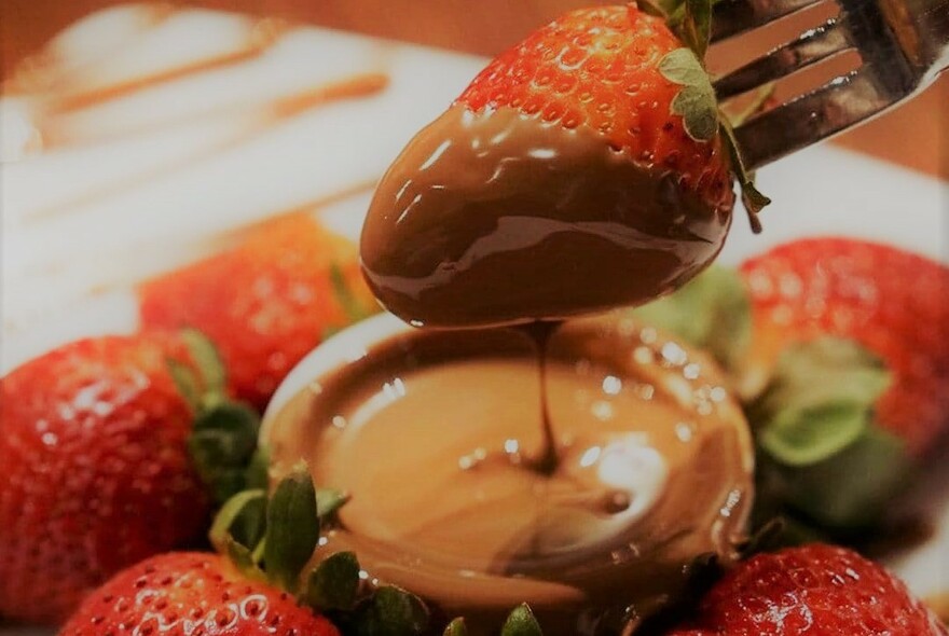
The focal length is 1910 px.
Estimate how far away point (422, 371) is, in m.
0.228
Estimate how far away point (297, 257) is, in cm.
25.6
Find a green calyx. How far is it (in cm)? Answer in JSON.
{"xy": [827, 436], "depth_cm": 23.6}
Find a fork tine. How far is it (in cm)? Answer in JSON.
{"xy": [813, 116], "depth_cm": 18.7}
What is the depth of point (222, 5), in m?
0.318
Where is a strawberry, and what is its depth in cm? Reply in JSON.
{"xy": [264, 301], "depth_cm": 24.7}
